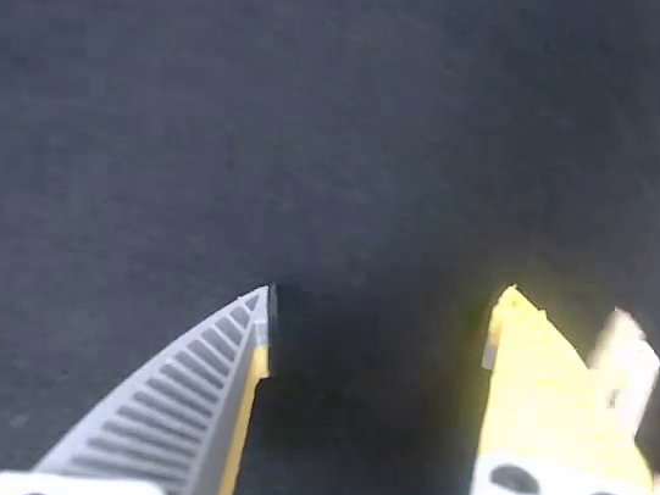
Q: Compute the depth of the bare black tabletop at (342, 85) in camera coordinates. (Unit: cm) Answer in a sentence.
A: The distance from the camera to the bare black tabletop at (342, 85) is 11.9 cm.
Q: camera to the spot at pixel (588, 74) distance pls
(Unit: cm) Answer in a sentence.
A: The camera is separated from the spot at pixel (588, 74) by 11.9 cm.
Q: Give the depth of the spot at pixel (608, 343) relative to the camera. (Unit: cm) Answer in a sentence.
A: In camera coordinates, the spot at pixel (608, 343) has a depth of 14.0 cm.
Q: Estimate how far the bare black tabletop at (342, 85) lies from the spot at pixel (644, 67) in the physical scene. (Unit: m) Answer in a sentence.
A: A string stretched from the spot at pixel (644, 67) to the bare black tabletop at (342, 85) would measure 0.065 m.
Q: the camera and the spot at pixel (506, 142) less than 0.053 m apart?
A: no
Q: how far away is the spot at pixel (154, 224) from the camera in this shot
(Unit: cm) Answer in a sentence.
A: The spot at pixel (154, 224) is at a depth of 12.2 cm.
